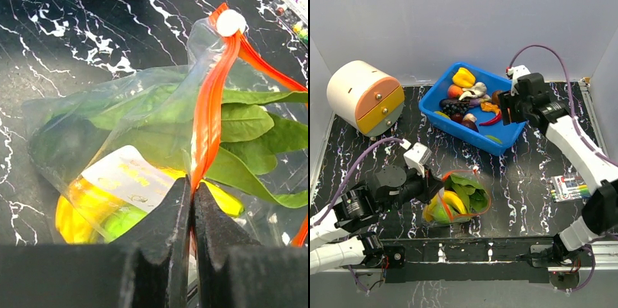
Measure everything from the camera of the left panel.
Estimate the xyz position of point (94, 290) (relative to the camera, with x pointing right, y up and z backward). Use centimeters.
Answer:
(-0.6, -1.4, -3.5)

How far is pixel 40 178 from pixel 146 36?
0.215 m

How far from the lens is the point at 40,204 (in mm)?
346

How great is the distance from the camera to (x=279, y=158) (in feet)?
1.372

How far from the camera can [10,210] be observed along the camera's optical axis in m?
0.339

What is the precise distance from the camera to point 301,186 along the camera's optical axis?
41.5cm

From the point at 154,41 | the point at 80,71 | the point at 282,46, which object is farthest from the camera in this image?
the point at 282,46

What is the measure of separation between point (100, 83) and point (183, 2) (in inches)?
6.76

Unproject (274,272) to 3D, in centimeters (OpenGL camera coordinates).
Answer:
(1.2, -1.2, -3.1)

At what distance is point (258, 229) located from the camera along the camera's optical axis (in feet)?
1.276

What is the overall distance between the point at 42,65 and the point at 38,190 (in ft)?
0.456

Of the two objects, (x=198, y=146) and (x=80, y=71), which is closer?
(x=198, y=146)

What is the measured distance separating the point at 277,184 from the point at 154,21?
26.4 centimetres

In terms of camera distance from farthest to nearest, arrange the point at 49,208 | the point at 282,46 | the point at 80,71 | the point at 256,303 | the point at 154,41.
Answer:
the point at 282,46 > the point at 154,41 > the point at 80,71 > the point at 49,208 > the point at 256,303

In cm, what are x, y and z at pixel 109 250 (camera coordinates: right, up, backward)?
(-0.5, -1.2, -4.1)

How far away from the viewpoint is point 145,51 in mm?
415

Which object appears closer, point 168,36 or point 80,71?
point 80,71

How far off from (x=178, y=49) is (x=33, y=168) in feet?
0.741

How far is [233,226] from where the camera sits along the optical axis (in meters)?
0.091

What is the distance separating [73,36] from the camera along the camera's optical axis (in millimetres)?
400

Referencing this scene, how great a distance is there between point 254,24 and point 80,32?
0.248 meters

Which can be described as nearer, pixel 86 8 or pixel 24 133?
pixel 24 133

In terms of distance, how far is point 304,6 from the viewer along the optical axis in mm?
490
